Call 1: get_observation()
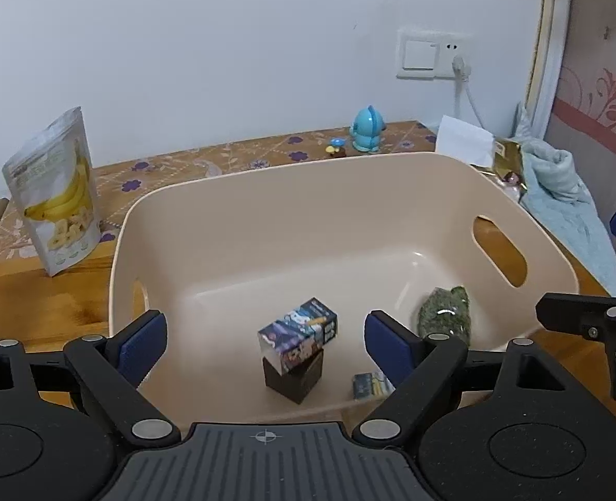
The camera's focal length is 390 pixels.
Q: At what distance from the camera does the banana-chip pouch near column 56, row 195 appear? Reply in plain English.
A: Looks like 12.9 inches.
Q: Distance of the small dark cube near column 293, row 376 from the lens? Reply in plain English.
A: It's 10.0 inches away.
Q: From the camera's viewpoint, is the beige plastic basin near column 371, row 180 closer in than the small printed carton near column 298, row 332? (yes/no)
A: No.
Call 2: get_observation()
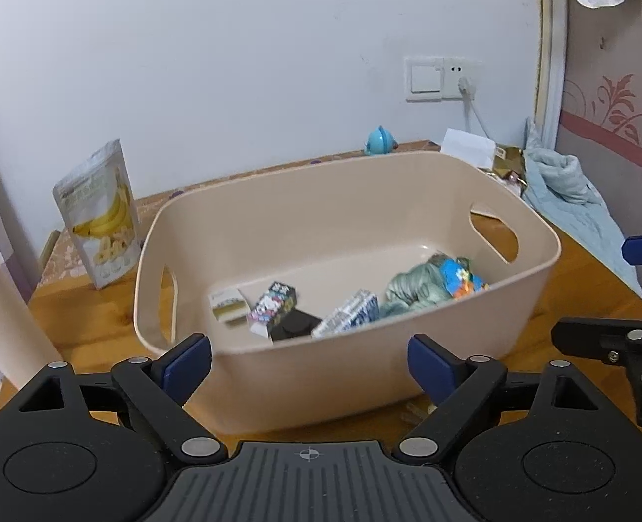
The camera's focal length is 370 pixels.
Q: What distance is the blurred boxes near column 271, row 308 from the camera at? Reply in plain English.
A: Its depth is about 13.0 inches.
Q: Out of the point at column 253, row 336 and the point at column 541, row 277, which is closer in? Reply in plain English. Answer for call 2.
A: The point at column 541, row 277 is closer.
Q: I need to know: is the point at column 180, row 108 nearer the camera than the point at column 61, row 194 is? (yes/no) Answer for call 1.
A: No.
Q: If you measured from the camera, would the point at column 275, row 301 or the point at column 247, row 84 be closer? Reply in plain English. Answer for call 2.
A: The closer one is the point at column 275, row 301.
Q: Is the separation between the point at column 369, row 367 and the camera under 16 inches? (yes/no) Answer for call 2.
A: Yes.
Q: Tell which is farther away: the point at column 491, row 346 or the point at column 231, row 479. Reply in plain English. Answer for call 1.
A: The point at column 491, row 346 is the farther one.
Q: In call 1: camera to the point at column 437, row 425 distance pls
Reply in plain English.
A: Depth: 2.5 inches.
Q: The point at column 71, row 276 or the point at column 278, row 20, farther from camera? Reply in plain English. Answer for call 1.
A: The point at column 278, row 20 is the farther one.
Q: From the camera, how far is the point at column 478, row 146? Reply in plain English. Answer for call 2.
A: It's about 19.5 inches away.
